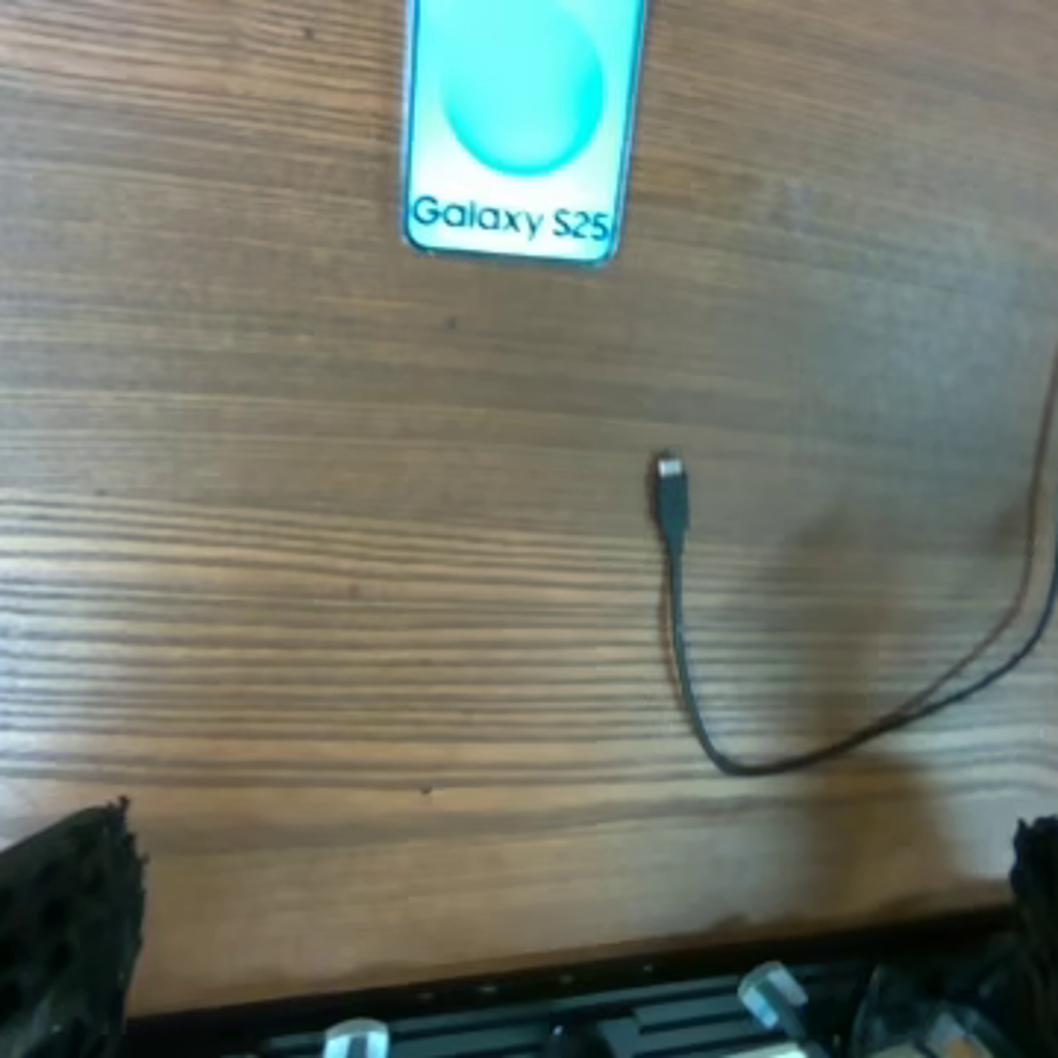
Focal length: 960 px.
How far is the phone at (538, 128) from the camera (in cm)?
29.6
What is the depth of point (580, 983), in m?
0.45
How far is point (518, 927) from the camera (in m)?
0.43
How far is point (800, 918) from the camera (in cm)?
49.0
